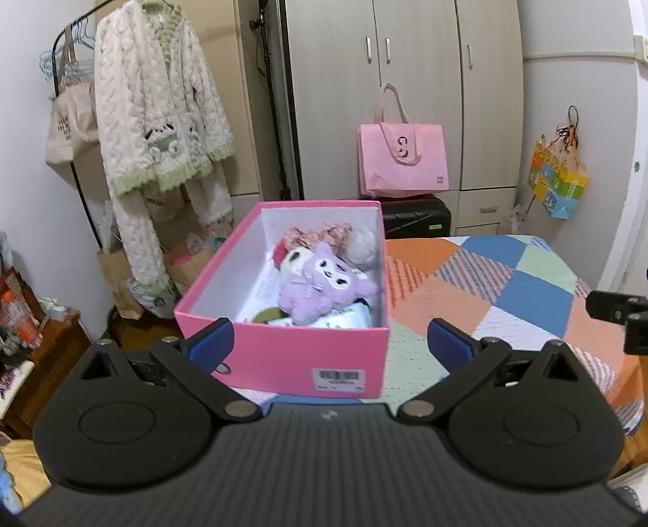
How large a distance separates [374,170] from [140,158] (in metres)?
0.752

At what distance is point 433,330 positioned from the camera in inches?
5.10

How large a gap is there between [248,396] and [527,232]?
1.398 meters

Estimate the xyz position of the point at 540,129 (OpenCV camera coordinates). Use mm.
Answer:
(921, -519, 987)

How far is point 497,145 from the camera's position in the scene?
113.2cm

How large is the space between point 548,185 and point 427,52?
0.682 metres

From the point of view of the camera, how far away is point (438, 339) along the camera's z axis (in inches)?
4.86

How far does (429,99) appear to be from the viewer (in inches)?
40.42

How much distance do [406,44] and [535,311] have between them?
3.359ft

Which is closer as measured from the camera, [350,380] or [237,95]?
[350,380]

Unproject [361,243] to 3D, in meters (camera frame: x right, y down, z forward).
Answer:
(0.051, -0.010, 0.443)

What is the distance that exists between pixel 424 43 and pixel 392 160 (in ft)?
1.655

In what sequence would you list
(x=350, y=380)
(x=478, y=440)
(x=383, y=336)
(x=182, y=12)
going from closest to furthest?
(x=478, y=440) < (x=383, y=336) < (x=350, y=380) < (x=182, y=12)

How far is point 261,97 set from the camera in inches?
46.51

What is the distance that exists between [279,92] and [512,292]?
1219 mm

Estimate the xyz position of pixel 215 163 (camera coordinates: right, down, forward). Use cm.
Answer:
(-45.0, -35.0, 112.2)

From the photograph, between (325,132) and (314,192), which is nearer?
(325,132)

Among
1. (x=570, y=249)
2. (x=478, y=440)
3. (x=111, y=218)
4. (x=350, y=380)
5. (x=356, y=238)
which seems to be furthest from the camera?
(x=111, y=218)

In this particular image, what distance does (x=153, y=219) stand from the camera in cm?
123.3

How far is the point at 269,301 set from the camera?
1.450 feet

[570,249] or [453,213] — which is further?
[453,213]

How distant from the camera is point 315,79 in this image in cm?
96.9

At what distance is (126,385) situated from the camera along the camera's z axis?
0.188 feet
